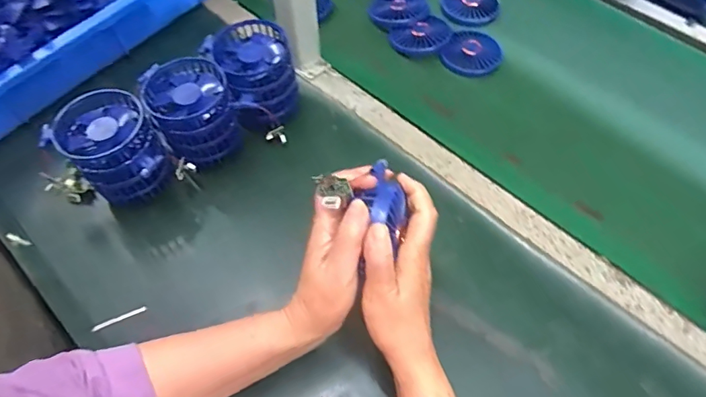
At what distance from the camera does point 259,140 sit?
58.4 cm

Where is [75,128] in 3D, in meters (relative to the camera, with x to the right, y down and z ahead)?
(-0.291, -0.073, 0.511)

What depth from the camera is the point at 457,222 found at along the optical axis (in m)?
0.53

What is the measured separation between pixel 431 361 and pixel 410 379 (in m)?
0.02

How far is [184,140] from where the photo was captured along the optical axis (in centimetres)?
53.4

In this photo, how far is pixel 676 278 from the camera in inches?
22.67

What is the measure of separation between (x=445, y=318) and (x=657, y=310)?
20.9 centimetres

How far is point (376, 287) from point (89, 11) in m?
0.52

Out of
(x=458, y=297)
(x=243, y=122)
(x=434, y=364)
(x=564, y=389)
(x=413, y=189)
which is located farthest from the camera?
(x=243, y=122)

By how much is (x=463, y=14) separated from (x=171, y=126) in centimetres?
45.5

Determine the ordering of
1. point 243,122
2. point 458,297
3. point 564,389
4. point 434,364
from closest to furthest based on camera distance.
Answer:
1. point 434,364
2. point 564,389
3. point 458,297
4. point 243,122

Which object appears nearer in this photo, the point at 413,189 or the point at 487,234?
the point at 413,189

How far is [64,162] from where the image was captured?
567 mm

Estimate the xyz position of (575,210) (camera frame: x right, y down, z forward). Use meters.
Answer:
(0.300, 0.016, 0.658)

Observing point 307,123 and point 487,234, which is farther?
point 307,123

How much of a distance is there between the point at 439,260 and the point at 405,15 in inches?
15.23

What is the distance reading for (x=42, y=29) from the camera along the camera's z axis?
59.6 cm

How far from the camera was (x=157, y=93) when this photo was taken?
0.54 metres

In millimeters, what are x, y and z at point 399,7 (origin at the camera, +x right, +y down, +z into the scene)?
(69, -280, 715)

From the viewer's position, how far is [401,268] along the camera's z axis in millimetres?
381

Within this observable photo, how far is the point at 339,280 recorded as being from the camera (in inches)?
14.86

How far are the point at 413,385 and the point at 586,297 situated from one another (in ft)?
0.76

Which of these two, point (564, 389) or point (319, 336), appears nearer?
point (319, 336)
